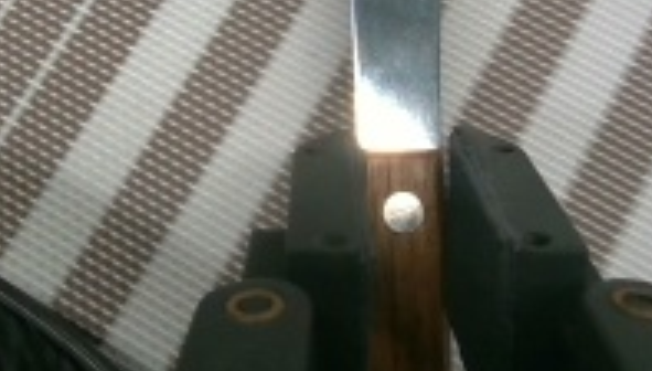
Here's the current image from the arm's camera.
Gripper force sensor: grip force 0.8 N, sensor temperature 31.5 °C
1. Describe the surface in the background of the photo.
It is a woven-looking surface with brown and whitish diagonal stripes.
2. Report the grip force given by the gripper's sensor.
The grip force is 0.8 N.
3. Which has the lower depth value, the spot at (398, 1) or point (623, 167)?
the spot at (398, 1)
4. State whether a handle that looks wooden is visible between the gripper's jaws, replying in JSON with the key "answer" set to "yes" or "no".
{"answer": "yes"}
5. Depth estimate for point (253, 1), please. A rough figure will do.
about 13cm
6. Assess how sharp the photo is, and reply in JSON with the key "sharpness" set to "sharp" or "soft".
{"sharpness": "soft"}
